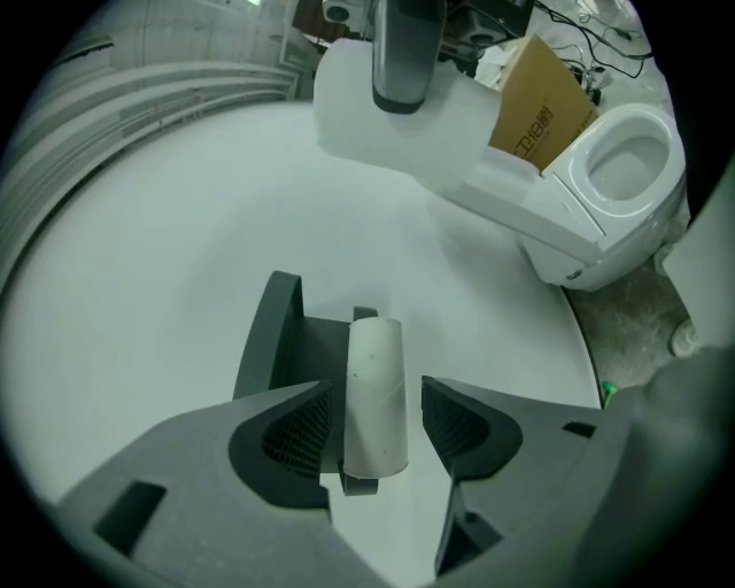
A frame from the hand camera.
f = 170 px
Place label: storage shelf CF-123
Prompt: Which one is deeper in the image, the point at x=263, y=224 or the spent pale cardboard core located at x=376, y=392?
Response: The more distant is the point at x=263, y=224.

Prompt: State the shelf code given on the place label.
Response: CF-123

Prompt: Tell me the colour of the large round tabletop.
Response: The large round tabletop is white.

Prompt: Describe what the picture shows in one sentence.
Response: A gripper is positioned over a pale cylinder on a dark holder on a round surface, with a paper roll, a toilet and a cardboard box further back.

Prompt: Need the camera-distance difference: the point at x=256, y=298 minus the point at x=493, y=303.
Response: That's about -11.7 centimeters.

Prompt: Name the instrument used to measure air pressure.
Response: A barometer

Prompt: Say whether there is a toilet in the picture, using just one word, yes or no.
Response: Yes

